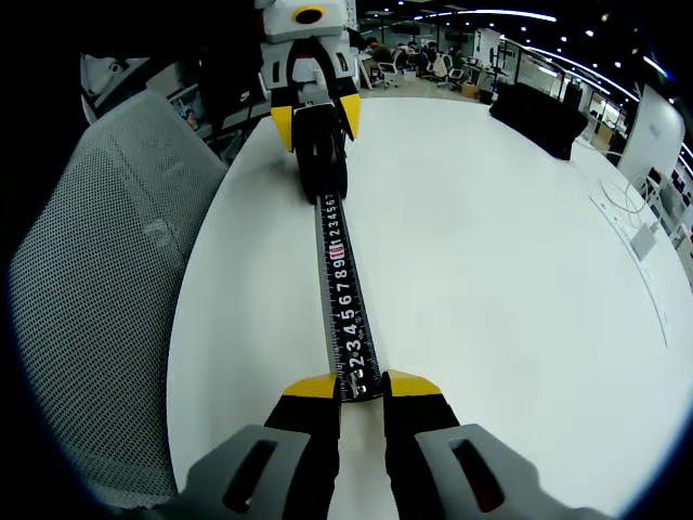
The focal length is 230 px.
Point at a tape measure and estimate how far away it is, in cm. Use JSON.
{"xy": [352, 352], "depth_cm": 12.8}
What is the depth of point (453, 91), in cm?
320.3
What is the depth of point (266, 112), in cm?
79.4
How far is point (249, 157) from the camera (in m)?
0.31
